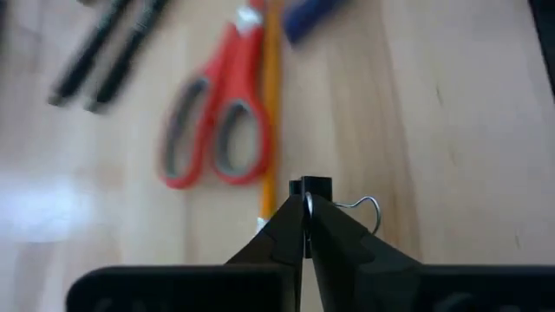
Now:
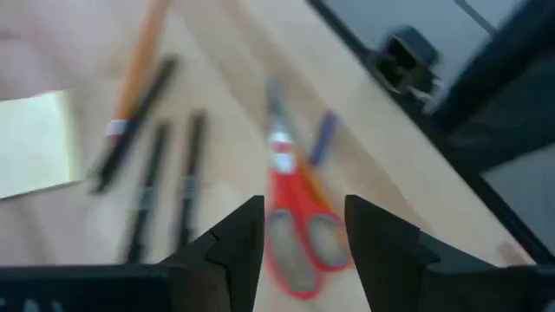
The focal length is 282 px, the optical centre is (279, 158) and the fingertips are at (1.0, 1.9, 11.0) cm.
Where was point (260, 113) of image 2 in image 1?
out of view
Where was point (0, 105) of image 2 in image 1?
out of view
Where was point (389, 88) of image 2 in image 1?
out of view
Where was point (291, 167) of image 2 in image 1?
[251, 26]
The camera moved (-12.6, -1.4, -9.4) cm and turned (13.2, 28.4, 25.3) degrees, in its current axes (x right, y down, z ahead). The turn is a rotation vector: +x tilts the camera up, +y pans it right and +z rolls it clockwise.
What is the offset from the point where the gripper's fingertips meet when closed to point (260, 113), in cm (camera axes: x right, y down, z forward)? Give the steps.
In image 1: out of view, so can't triangulate
Depth by eye ~ 26.2 cm
Right of the camera = (x - centre x) * depth / focal length = (260 - 279) * 26.2 / 282 = -1.8 cm
Down from the camera = (y - centre y) * depth / focal length = (113 - 158) * 26.2 / 282 = -4.2 cm
From the fingertips = (right, down, depth) - fingertips = (-1.8, -4.2, 26.2) - (1.0, 1.9, 11.0) = (-2.8, -6.1, 15.2) cm
Would closing now pinch that exact spot? no
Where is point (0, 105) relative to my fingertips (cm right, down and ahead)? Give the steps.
In image 1: out of view, so can't triangulate
Depth by eye ~ 21.9 cm
Right of the camera ~ -22.0 cm
Down from the camera ~ -4.2 cm
From the fingertips = (right, down, depth) - fingertips = (-22.0, -4.2, 21.9) - (1.0, 1.9, 11.0) = (-23.0, -6.1, 10.9) cm
Would closing now pinch that exact spot? no
